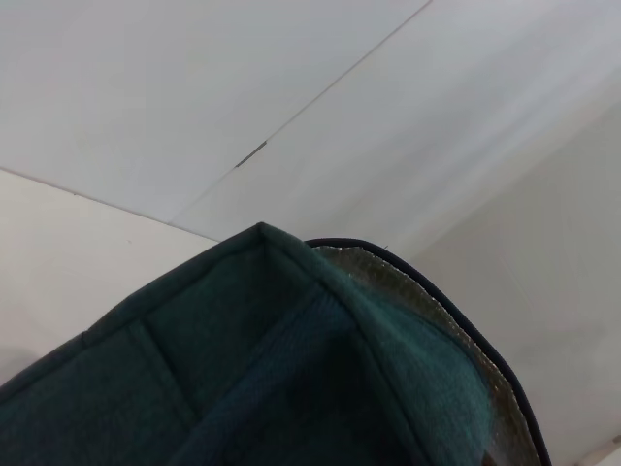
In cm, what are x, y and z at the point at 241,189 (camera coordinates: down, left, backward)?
(-5.5, 7.6, -70.5)

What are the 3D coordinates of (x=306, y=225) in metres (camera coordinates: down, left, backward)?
(-0.016, -0.003, -0.939)

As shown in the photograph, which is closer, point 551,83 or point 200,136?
point 200,136

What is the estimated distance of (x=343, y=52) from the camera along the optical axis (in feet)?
1.95

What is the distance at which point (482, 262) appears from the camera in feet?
5.67

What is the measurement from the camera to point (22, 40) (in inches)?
14.53

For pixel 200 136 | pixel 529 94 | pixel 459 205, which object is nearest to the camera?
pixel 200 136

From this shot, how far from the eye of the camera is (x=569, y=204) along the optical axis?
167.7 cm

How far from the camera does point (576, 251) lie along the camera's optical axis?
166.7 centimetres

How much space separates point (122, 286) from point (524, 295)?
56.74 inches

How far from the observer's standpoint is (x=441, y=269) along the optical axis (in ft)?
5.76

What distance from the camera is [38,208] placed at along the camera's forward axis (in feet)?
1.52

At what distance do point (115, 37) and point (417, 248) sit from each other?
4.275ft

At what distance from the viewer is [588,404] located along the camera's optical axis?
1.65 m

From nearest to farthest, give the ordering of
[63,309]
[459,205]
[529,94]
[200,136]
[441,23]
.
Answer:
1. [63,309]
2. [200,136]
3. [441,23]
4. [529,94]
5. [459,205]

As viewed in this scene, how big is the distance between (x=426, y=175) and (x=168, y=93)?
70.1 cm

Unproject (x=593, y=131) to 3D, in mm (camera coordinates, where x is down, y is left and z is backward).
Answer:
(-292, -807, -1669)

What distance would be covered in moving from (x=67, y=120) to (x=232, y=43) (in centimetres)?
14.3

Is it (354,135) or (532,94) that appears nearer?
(354,135)

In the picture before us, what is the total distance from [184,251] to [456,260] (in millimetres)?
1224

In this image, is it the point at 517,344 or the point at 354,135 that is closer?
the point at 354,135

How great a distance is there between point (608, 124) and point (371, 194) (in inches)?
39.82

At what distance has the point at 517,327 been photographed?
1702 millimetres
